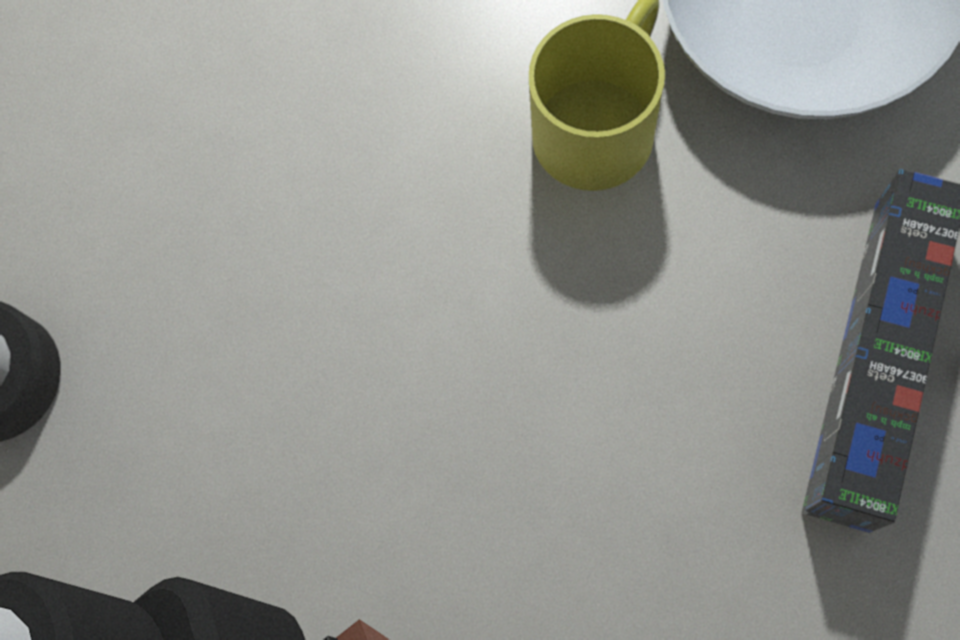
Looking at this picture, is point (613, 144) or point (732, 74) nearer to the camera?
point (613, 144)

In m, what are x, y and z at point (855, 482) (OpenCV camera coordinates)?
(0.192, 0.083, 0.605)

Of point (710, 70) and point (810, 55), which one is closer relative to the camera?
point (710, 70)

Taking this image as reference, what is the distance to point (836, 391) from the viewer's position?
65.2 centimetres

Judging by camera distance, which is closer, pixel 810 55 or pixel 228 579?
pixel 228 579

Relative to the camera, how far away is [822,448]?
645mm

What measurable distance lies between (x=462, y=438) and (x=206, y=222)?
208 millimetres

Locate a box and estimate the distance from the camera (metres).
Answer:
(885, 354), 0.622 metres

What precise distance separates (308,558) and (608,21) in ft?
1.130

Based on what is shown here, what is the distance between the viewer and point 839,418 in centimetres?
61.9

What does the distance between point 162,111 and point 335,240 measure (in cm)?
14.4

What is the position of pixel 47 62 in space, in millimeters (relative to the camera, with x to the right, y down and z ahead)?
(-279, -166, 765)

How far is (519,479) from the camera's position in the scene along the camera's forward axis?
671mm

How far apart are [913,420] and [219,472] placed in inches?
15.05

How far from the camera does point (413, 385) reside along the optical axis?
27.18 inches

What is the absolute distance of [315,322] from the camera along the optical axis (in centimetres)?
70.5

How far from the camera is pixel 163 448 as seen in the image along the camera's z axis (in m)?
0.690

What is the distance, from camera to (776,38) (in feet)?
2.398
